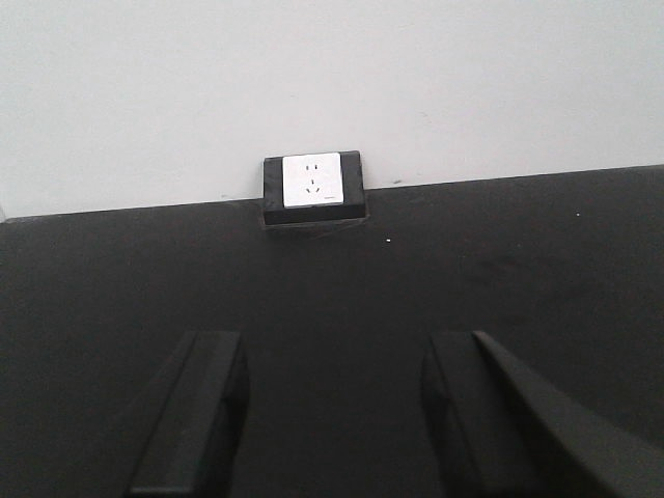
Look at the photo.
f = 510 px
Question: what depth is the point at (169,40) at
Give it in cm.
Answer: Approx. 68.3 cm

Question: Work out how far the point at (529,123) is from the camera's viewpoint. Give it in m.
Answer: Approx. 0.753 m

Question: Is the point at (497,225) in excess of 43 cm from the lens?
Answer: Yes

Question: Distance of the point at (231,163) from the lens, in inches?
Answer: Approx. 30.6 in

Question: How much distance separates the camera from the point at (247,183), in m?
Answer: Approx. 0.796 m

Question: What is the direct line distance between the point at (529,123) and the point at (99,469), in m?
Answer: Approx. 0.775 m

